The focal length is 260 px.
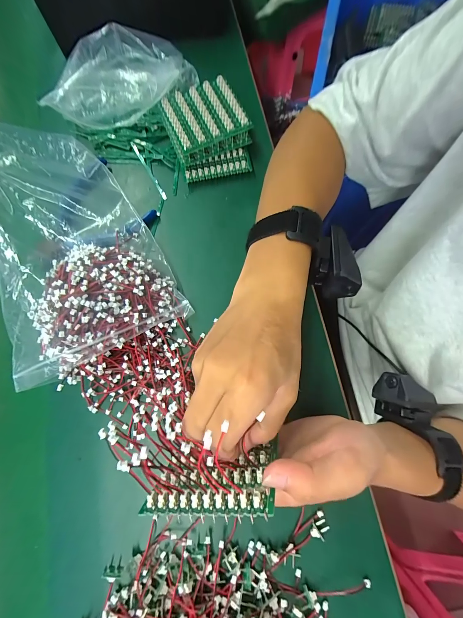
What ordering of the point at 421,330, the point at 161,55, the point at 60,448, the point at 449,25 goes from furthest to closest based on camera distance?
1. the point at 60,448
2. the point at 161,55
3. the point at 421,330
4. the point at 449,25

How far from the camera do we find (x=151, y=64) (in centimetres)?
31.3

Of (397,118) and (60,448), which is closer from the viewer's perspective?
(397,118)

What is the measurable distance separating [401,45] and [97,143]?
0.333 metres

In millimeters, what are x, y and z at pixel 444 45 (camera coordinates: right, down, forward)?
(151, -186, 185)

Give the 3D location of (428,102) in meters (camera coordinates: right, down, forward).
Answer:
(0.148, -0.156, 0.197)

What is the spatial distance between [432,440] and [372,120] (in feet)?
0.909

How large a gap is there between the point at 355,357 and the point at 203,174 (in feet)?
1.047

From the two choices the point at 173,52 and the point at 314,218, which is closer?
the point at 314,218

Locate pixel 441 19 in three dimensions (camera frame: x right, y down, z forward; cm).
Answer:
(14.9, -20.5, 18.5)

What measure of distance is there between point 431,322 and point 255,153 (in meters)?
0.276

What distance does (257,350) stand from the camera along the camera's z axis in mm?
158

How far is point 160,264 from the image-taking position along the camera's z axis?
0.936 feet

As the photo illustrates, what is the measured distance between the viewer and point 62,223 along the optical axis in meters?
0.246

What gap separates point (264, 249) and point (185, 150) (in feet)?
0.578

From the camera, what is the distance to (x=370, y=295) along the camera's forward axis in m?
0.397

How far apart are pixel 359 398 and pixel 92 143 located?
50.2cm

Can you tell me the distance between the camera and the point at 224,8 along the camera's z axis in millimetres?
404

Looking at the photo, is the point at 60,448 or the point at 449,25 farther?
the point at 60,448

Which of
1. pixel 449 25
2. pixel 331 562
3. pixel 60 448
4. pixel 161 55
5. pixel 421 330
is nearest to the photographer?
pixel 449 25

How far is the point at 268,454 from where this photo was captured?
0.613ft

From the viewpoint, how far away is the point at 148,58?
1.011 ft

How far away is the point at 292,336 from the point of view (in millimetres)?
179
